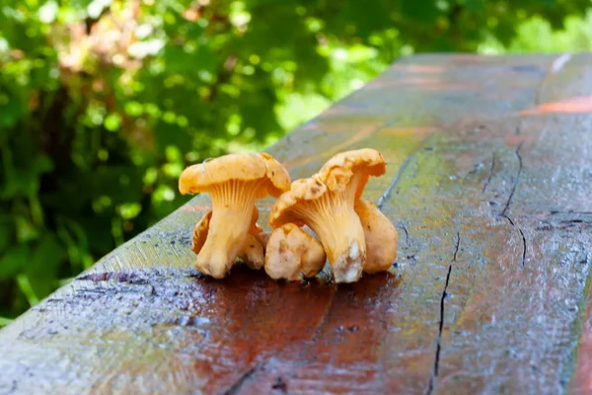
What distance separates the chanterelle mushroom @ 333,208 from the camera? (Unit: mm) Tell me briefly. Approximately 559 mm.
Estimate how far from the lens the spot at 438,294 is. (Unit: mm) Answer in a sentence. That's 533 mm.
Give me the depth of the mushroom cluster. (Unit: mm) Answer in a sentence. I'd say 568 mm.
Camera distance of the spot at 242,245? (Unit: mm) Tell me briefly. About 569 mm.
